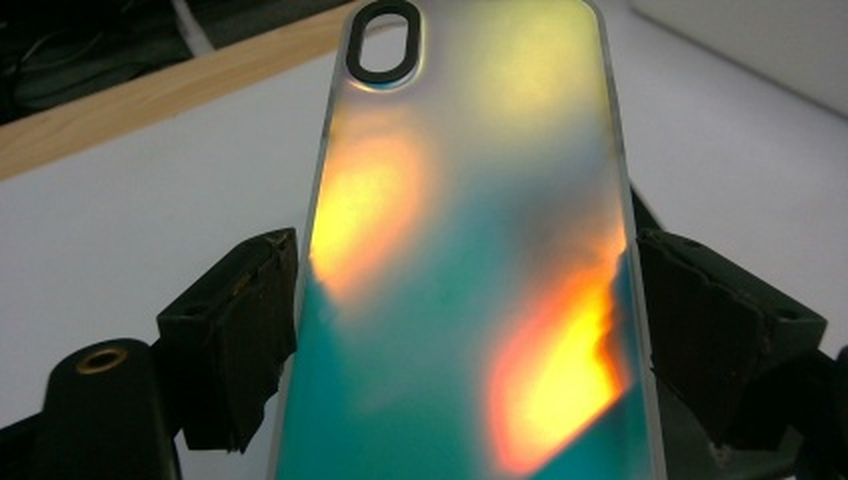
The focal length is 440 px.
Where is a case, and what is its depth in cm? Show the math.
Position in the image: (471, 271)
Endpoints: (310, 239), (632, 239)
Apparent span = 632 - 310 = 322 px
Physical span ~ 6.5 cm
Depth = focal length * physical span / apparent span = 440 * 6.5 / 322 = 8.9 cm
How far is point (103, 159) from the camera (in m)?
0.275
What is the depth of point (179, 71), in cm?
36.0
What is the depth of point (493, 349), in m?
0.083
